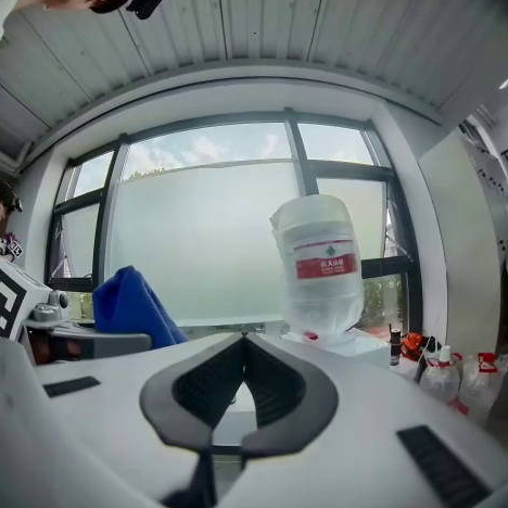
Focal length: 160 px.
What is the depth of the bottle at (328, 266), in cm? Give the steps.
Physical size ≈ 23.4 cm
Edge pixels: (284, 272), (360, 263)
Apparent size = √((360 − 284)² + (272 − 263)²) = 77 px
Depth = focal length × physical size / apparent size = 160 × 23.4 / 77 = 48.6 cm
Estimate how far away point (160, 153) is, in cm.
129.1
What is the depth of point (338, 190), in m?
1.245
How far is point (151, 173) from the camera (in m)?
1.257
